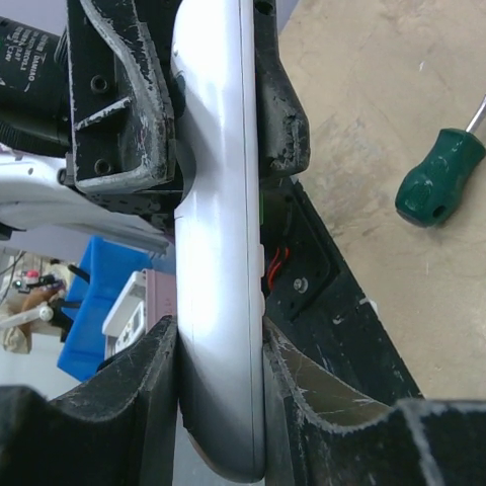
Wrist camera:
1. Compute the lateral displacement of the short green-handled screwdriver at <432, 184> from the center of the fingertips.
126 mm to the right
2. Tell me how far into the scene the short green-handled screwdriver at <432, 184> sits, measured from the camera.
260 mm
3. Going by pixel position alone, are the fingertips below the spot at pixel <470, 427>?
no
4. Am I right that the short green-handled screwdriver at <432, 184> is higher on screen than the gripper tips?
yes
